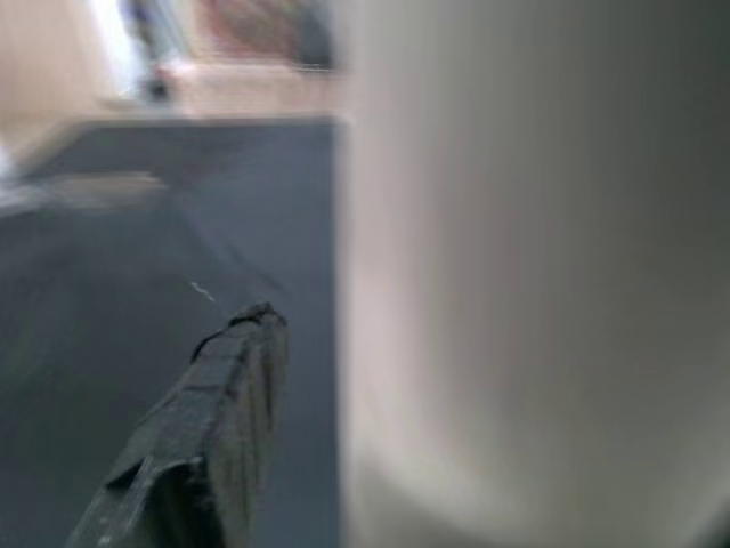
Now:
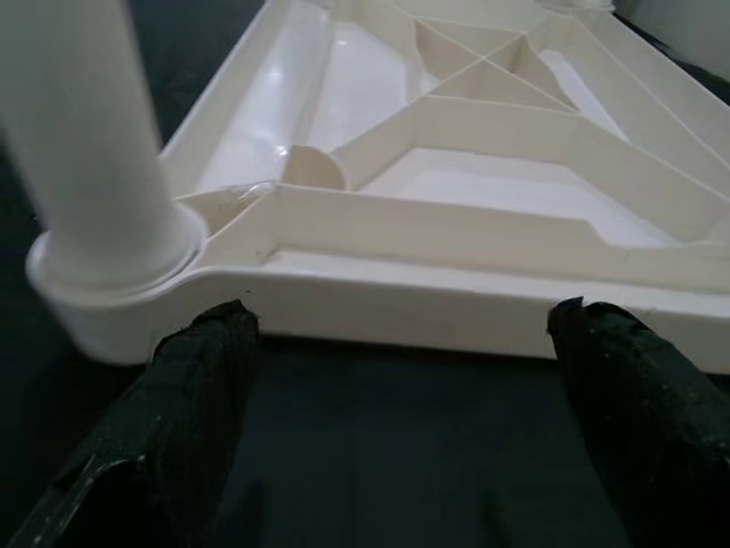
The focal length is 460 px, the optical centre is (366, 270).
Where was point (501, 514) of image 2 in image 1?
out of view
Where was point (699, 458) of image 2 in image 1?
on the gripper
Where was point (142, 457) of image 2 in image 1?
on the gripper
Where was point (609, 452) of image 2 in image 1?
on the gripper
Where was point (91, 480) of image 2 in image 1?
on the gripper
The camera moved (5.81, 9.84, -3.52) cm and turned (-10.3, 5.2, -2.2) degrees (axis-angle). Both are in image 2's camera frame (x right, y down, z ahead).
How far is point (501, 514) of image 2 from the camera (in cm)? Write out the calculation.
Match in image 1: out of view, so can't triangulate
Depth ≈ 12.4 cm
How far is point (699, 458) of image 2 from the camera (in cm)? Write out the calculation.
Match in image 1: it moves with the camera, so can't triangulate
Depth ≈ 5.8 cm
